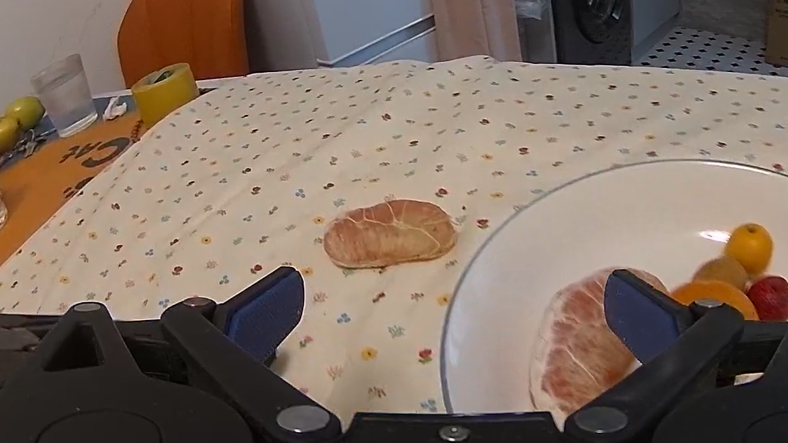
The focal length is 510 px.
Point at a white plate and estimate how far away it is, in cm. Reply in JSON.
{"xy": [663, 217], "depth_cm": 23.5}
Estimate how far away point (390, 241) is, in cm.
27.0
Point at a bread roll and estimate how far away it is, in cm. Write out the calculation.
Position in the image: (391, 232)
Edge pixels: (323, 243), (453, 223)
Size in pixels = √((453 - 323)² + (243 - 223)²) = 132 px
True size ≈ 7.4 cm
Depth = focal length · true size / size in pixels = 510 · 7.4 / 132 = 28.6 cm
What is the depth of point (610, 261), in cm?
22.8
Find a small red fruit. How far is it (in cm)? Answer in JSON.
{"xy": [772, 296], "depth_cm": 17.6}
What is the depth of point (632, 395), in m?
0.061
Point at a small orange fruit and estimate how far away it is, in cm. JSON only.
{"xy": [750, 244], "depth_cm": 20.1}
